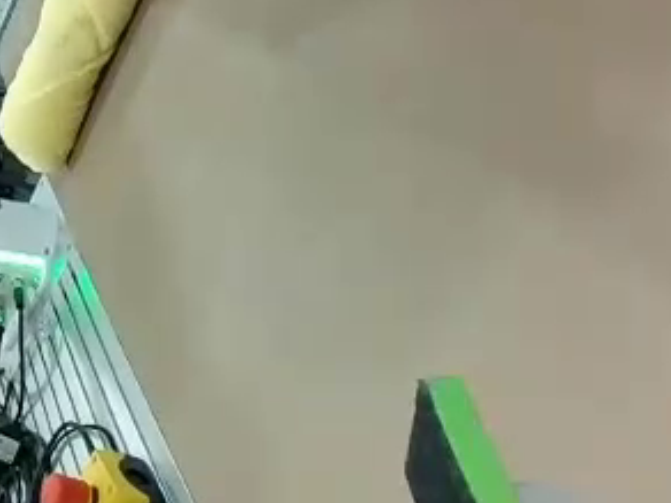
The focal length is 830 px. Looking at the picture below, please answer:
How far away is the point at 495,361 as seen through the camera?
32.7 cm

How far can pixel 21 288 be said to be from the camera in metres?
1.087

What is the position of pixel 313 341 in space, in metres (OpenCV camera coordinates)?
(-0.010, 0.045, 0.416)

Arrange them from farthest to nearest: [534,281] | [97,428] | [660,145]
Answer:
1. [97,428]
2. [534,281]
3. [660,145]

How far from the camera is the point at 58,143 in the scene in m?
0.739

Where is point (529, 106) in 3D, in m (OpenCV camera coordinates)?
(0.084, -0.060, 0.346)

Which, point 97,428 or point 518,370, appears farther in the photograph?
point 97,428

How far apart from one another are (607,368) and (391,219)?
14.2 centimetres

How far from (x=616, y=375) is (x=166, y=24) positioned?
509mm

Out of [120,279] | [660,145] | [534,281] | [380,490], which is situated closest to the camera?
[660,145]

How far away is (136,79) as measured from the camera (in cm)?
68.8

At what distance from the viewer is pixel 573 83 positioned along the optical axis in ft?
1.084

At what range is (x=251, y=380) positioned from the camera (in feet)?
1.466

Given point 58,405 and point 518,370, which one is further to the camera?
point 58,405

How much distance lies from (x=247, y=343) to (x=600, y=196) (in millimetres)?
224

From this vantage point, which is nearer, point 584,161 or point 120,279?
point 584,161

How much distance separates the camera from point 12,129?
0.720m

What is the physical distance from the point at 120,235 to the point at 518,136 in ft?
1.218

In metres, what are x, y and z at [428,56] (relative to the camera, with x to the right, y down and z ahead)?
(0.048, -0.095, 0.405)

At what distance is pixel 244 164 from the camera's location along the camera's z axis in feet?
1.677

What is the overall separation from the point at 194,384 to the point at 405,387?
0.172 meters

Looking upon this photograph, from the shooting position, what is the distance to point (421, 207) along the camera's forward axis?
0.383 meters

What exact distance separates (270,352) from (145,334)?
5.61 inches
